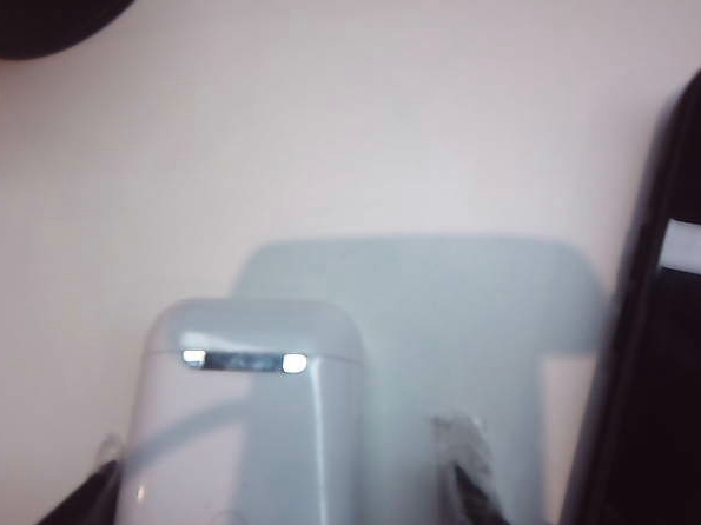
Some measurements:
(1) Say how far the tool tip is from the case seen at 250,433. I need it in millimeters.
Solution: 9
